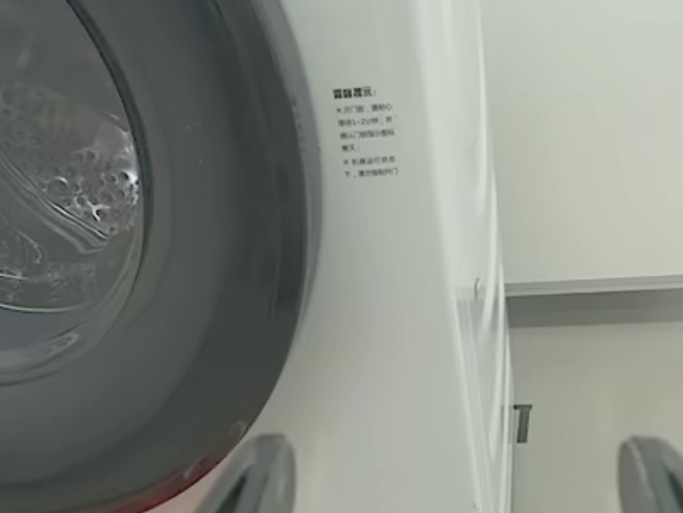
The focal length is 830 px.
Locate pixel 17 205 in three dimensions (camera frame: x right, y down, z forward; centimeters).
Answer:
(-19.1, -2.7, 52.9)

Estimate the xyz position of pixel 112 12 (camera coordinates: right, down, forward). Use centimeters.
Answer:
(-9.9, -10.3, 40.3)

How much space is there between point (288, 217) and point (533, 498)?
1.688 feet

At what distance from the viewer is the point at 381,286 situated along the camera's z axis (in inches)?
17.87

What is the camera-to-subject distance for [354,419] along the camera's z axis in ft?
1.598

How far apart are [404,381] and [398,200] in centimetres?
10.5

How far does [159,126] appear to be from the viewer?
414 mm

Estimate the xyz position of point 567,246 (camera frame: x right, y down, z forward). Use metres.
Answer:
(0.286, -0.015, 1.066)

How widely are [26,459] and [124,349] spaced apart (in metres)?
0.098

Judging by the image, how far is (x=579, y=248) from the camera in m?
1.062

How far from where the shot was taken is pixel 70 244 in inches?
20.54

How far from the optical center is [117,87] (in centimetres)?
41.8

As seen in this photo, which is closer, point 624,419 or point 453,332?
point 453,332

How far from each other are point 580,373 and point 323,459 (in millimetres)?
600

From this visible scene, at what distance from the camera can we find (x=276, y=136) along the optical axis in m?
0.392

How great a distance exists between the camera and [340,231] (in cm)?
44.6

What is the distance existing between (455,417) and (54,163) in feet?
0.886

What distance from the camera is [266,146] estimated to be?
1.286ft

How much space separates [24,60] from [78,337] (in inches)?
5.87
